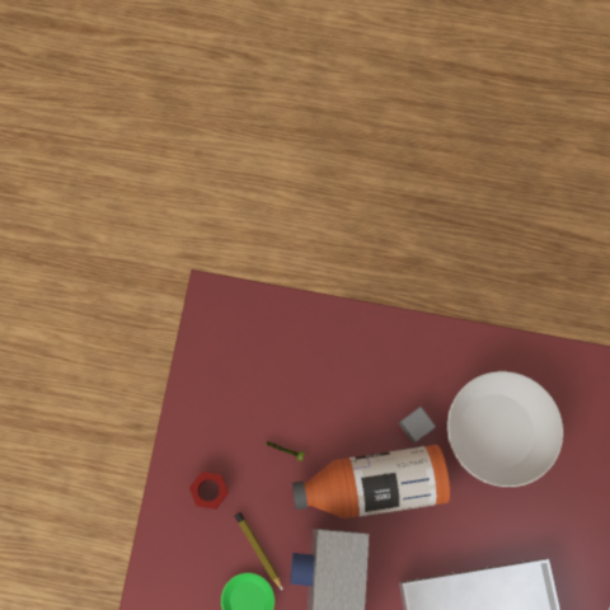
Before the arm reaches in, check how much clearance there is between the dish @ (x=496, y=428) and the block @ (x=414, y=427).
13 mm

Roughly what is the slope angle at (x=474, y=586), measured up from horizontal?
0 deg

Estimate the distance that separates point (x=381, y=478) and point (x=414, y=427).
84 mm

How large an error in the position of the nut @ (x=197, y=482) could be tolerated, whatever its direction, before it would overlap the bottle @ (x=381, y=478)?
71 mm

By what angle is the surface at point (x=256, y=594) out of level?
2 deg

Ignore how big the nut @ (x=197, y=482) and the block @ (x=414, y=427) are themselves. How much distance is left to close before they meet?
211 mm

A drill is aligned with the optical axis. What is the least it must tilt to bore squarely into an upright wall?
77 deg

